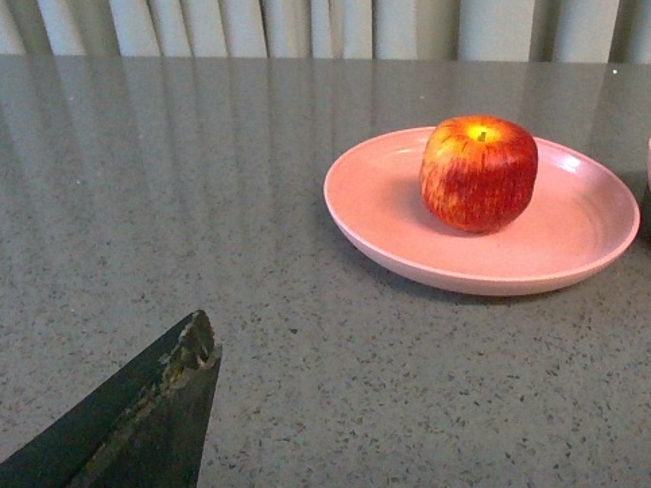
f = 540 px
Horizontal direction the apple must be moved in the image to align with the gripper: left.
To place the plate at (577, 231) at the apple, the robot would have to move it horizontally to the left in the image.
